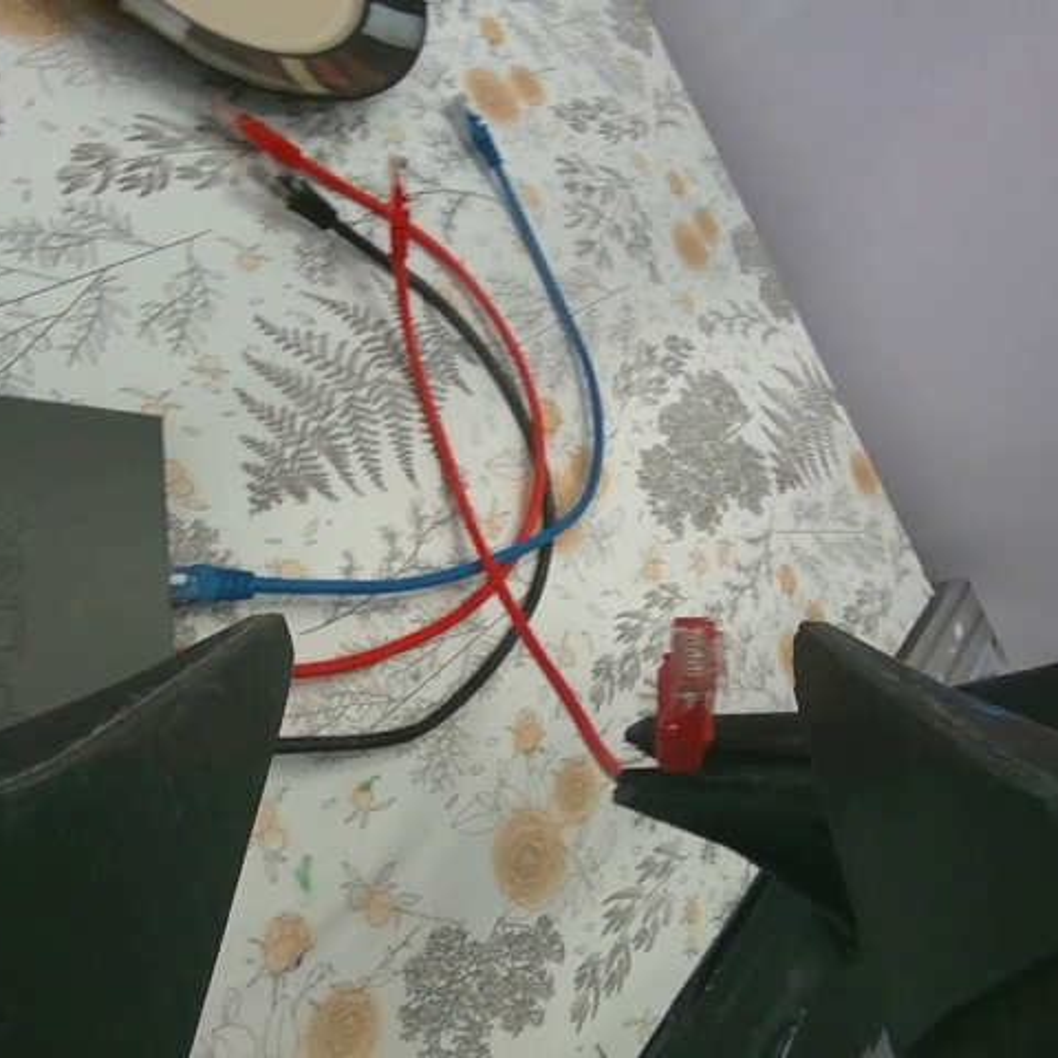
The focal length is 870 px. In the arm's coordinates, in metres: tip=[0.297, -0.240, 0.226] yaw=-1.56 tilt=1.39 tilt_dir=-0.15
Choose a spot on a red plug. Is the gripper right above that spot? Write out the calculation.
Red plug: at (688, 677)
Going straight down, the gripper lands at: (139, 789)
Offset right in the image ≈ 0.014 m
Offset up in the image ≈ -0.008 m (measured parallel to the ground, though from here the point appears above the landing spot)
Image right, in the arm's axes = (cos(yaw), sin(yaw)) = (cos(-1.56), sin(-1.56)) = (0.011, -1.000)
Image up, in the arm's axes = (-sin(yaw), cos(yaw)) = (1.000, 0.011)
Move = offset right × image right + offset up × image up = 0.014 × (0.011, -1.000) + (-0.008) × (1.000, 0.011) = (-0.008, -0.014) m
Target = tip + move = (0.297, -0.240) + (-0.008, -0.014) = (0.289, -0.254) m
Distance to move = √((-0.008)² + (-0.014)²) = 0.016 m
Lined up (within 0.02 m)? 0.016 < 0.02, so yes
